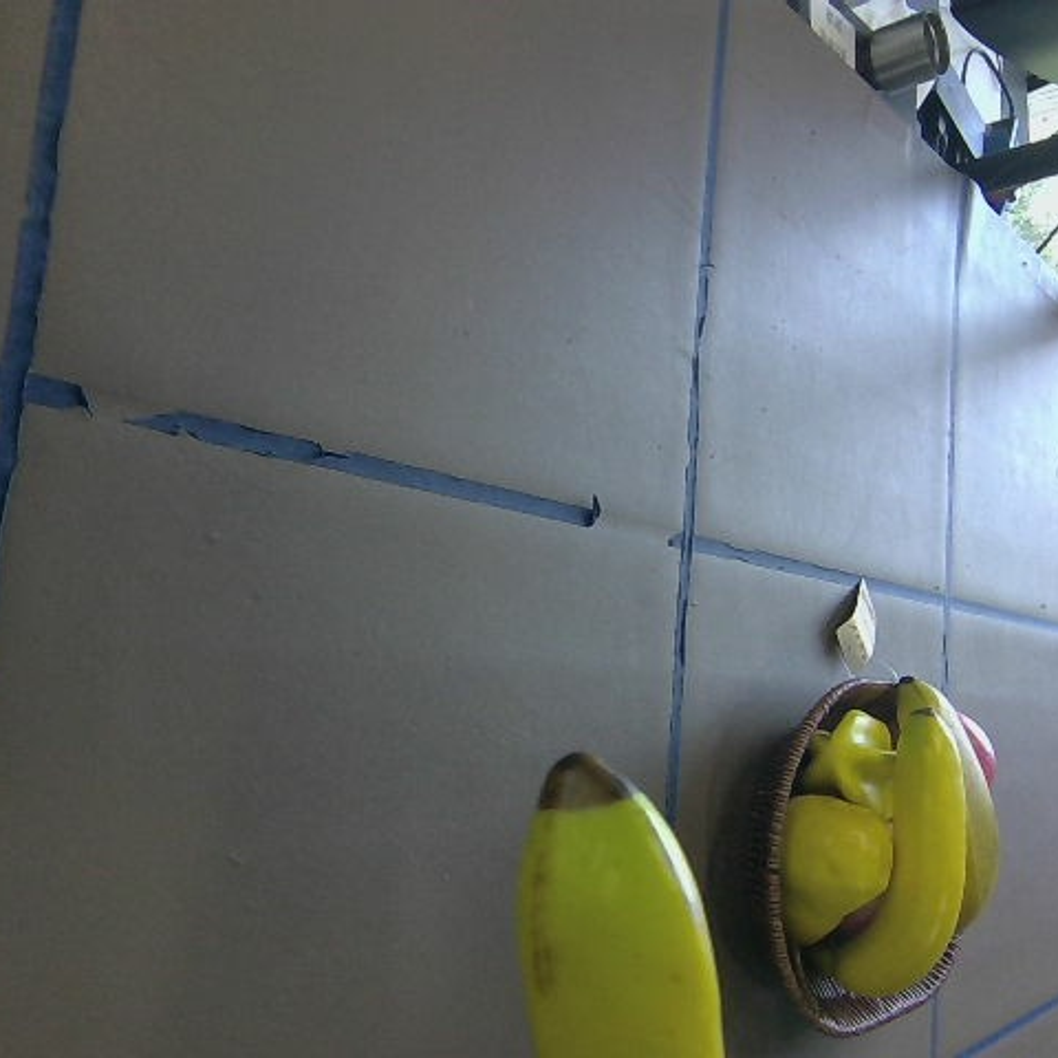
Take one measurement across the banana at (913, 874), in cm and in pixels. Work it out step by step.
Real size: about 16.2 cm
Edge pixels: (878, 995), (954, 737)
Size in the image = sqrt((954 - 878)^2 + (995 - 737)^2) = 269 px
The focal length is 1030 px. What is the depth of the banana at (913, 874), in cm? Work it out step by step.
Depth = focal length * real size / size in the image = 1030 * 16.2 / 269 = 62.0 cm
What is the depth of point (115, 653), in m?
0.36
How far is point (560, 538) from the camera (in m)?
0.54
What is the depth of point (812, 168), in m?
0.75
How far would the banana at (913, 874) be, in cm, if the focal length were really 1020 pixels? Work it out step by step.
Depth = focal length * real size / size in the image = 1020 * 16.2 / 269 = 61.4 cm
